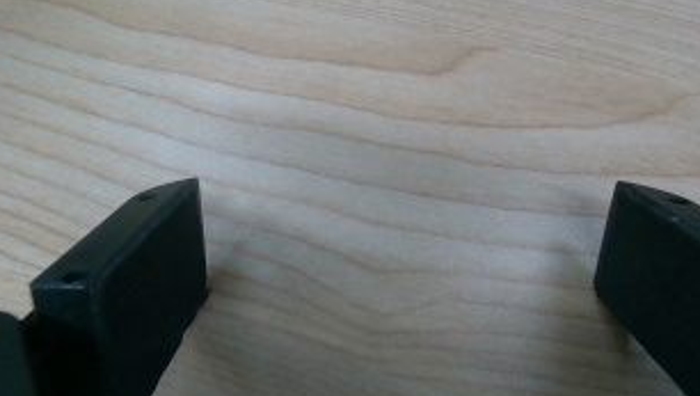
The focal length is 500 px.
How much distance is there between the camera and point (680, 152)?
114mm

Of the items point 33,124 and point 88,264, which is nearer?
point 88,264

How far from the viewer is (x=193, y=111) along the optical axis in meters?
0.121

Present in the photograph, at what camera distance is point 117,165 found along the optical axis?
115mm

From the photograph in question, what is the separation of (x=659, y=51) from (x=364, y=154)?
84 mm

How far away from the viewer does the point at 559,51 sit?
129 millimetres

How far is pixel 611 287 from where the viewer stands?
92 mm

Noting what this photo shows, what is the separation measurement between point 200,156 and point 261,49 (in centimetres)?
3.5

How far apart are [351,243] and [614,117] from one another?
0.233ft

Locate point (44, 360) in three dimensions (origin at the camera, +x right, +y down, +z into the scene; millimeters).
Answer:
(-36, 19, 59)

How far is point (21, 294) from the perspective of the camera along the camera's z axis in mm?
101

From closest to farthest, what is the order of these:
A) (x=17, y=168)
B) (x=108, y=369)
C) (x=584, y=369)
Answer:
1. (x=108, y=369)
2. (x=584, y=369)
3. (x=17, y=168)

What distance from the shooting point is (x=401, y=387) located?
92 millimetres

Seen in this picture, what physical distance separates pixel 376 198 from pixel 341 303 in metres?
0.025

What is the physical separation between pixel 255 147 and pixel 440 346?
0.060 m

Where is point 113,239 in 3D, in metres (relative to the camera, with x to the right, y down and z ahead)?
(-0.032, 0.006, 0.068)

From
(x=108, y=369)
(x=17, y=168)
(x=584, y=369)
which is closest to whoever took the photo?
(x=108, y=369)

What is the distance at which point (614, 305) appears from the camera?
95mm

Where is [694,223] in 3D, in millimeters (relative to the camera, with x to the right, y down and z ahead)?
(49, 4, 71)

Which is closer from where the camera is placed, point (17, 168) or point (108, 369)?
point (108, 369)

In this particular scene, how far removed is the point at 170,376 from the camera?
0.094 meters

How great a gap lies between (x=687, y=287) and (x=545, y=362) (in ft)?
0.106
